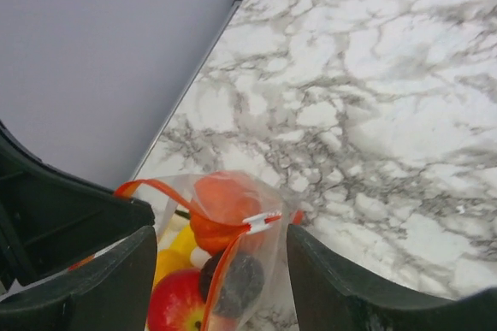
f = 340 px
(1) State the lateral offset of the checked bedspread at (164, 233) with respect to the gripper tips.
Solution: I don't see the checked bedspread anywhere in the frame.
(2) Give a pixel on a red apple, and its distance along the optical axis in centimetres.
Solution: (176, 316), 26.2 cm
